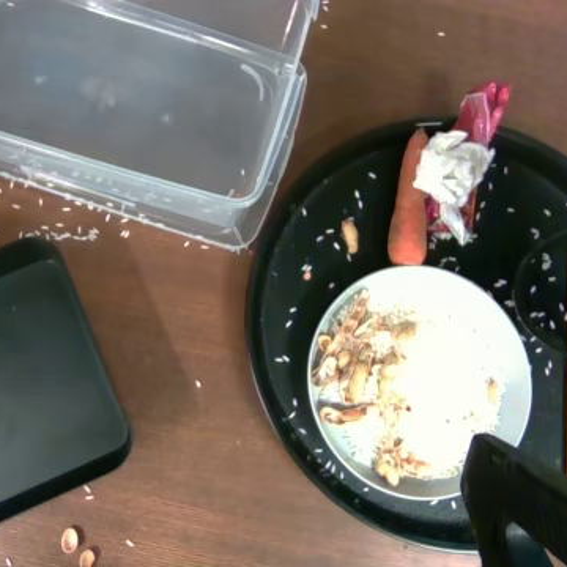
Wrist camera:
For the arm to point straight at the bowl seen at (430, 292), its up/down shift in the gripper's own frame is 122 mm down.
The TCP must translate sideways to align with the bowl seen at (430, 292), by 177 mm right.
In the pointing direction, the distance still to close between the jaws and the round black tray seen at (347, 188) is 374 mm.
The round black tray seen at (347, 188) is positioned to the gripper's right.
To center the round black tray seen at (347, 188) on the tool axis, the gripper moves 112 mm right and 50 mm down.
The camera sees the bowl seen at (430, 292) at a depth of 429 mm.
